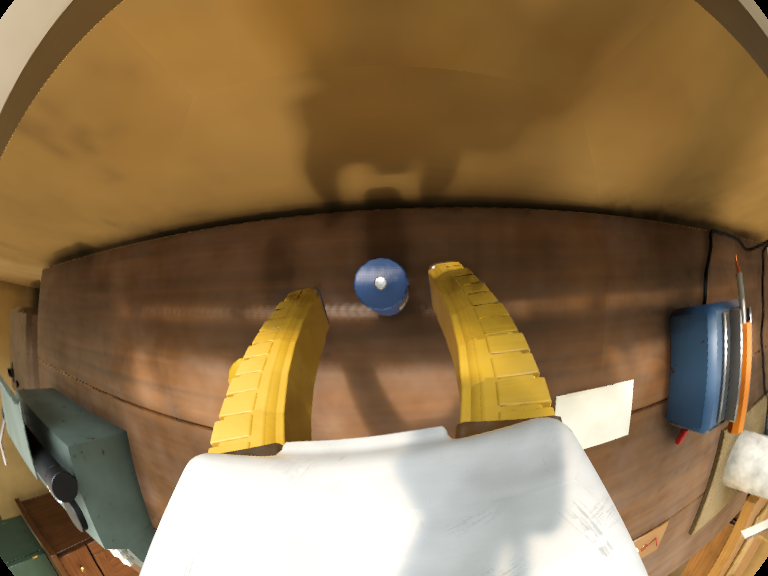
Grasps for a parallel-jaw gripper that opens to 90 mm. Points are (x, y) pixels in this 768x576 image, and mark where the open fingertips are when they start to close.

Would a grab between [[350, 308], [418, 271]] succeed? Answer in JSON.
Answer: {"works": true}

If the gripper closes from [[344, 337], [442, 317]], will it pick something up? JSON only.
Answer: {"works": false, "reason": "slips"}

